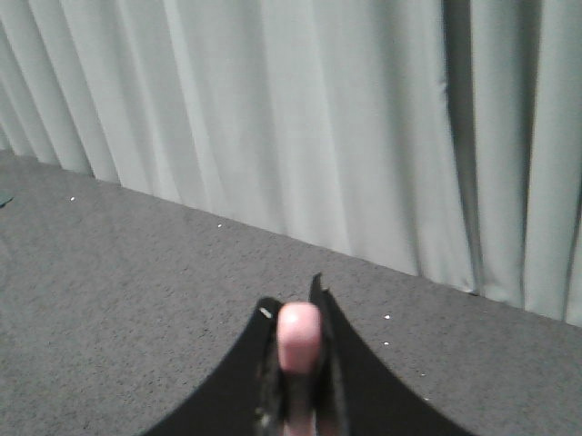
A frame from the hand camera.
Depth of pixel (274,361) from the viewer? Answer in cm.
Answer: 8.3 centimetres
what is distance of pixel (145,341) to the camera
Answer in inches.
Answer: 25.2 inches
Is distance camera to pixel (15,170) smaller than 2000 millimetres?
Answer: yes
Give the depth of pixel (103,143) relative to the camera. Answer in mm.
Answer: 1023 millimetres
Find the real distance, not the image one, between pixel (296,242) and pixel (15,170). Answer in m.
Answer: 0.871 metres
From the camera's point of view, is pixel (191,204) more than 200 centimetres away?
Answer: no
